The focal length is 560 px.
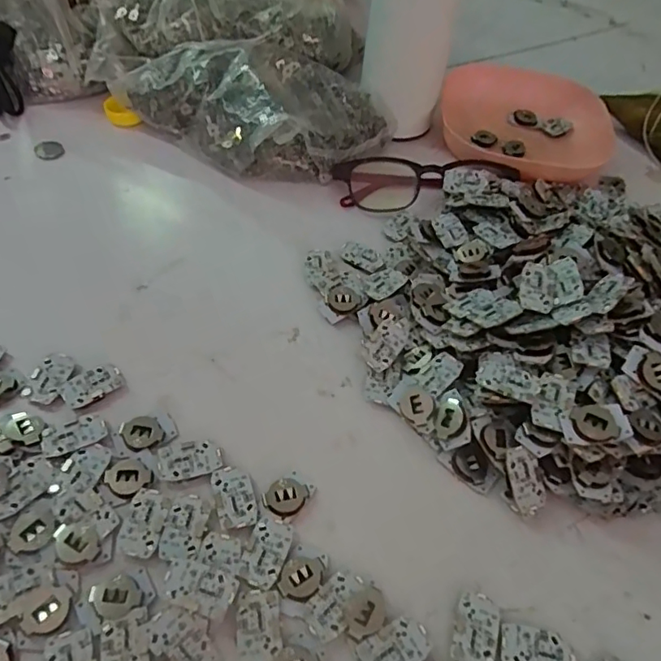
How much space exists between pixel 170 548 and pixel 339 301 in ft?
0.534

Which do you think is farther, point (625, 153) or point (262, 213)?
point (625, 153)

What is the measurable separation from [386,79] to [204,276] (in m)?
0.211

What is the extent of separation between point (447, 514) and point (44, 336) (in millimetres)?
236

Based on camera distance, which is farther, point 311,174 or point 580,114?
point 580,114

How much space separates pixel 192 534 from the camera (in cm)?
25.0

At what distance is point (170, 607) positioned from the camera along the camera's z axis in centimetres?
22.7

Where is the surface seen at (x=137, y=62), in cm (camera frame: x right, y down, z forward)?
(-14.7, -20.4, 42.5)

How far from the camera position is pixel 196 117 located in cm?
41.2

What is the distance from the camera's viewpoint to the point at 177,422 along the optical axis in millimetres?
286

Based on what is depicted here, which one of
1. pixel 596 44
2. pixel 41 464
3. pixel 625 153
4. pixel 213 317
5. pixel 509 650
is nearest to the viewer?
pixel 509 650

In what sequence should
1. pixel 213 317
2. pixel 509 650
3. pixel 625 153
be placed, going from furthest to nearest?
pixel 625 153
pixel 213 317
pixel 509 650

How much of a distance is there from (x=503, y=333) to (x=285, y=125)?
206mm

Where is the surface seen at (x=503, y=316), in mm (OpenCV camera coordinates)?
(93, -8, 301)

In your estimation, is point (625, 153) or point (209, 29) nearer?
point (209, 29)

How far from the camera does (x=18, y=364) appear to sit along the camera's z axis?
0.300 meters

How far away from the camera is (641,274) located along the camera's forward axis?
1.022 ft

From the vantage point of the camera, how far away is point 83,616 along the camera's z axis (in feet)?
0.747

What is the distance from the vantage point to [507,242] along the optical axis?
13.91 inches

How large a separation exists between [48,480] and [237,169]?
0.809 ft

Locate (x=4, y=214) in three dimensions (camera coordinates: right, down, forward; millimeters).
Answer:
(-220, -78, 375)

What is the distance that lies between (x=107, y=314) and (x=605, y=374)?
273 mm

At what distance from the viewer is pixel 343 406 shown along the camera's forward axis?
0.304m
